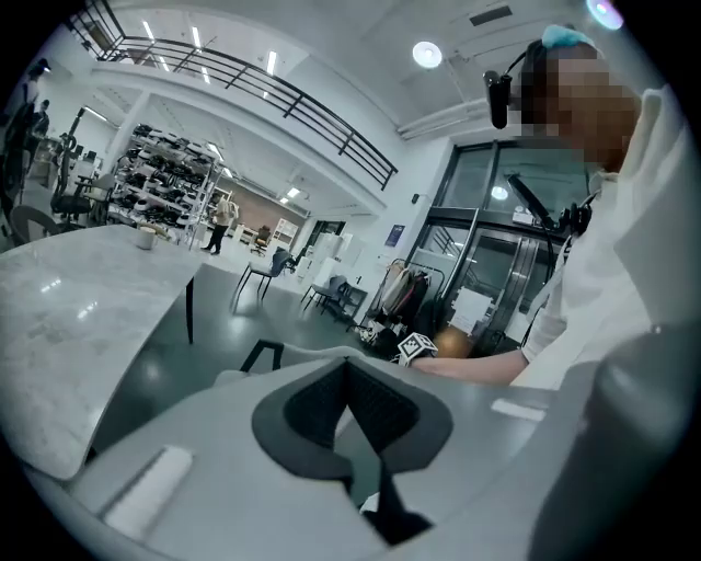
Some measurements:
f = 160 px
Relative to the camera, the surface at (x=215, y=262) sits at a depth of 9.3 ft.
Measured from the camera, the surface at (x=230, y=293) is 6.3 ft away.
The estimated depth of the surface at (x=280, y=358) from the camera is 2.2 ft.
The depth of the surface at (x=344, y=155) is 9.2 ft.
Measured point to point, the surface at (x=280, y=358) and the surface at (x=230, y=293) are 5.8 ft apart.
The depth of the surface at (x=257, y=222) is 16.2 ft.
